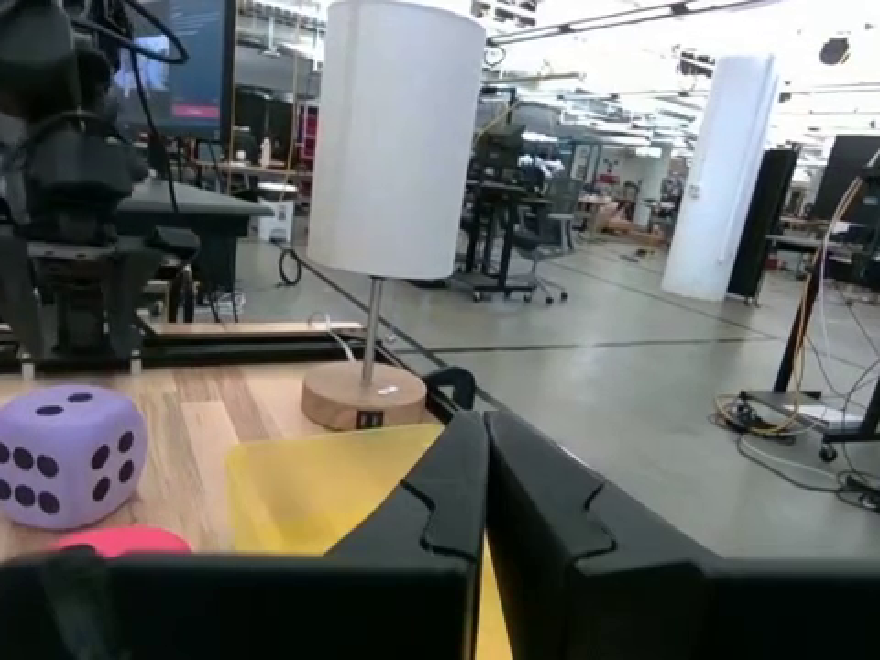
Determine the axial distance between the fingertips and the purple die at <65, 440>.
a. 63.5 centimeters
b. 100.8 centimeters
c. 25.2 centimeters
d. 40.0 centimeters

c

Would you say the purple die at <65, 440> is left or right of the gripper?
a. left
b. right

a

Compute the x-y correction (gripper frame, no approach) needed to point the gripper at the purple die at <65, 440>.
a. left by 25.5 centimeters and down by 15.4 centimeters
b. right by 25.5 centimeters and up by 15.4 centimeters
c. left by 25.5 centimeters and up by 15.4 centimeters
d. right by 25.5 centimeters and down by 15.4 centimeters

a

